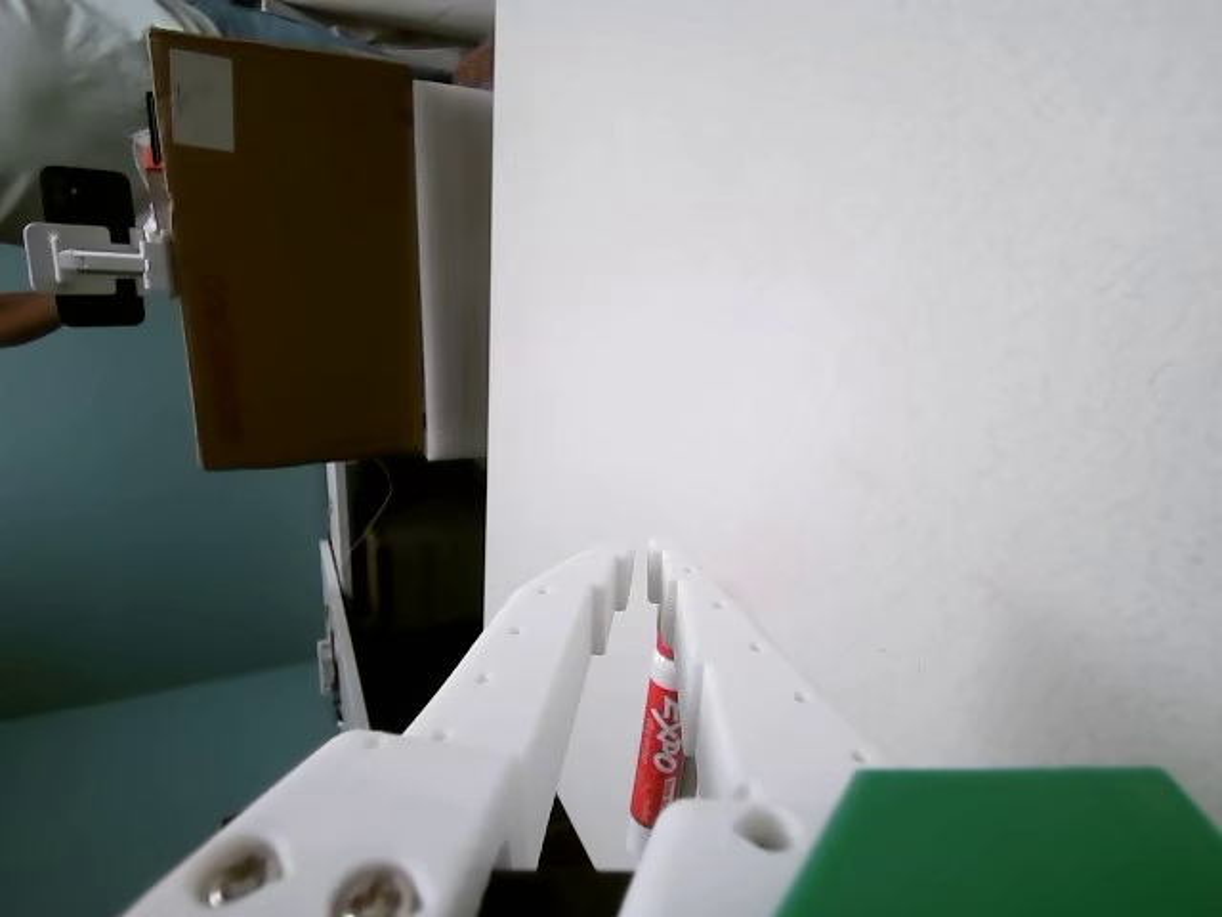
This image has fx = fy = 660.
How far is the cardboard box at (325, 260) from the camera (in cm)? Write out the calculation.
Real size: about 46.4 cm
Edges: (314, 51), (336, 459)
Size in pixels = sqrt((336 - 314)^2 + (459 - 51)^2) = 409 px
Depth = focal length * real size / size in pixels = 660 * 46.4 / 409 = 74.9 cm
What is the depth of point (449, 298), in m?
0.83
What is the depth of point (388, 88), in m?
0.76
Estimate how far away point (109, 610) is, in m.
3.32
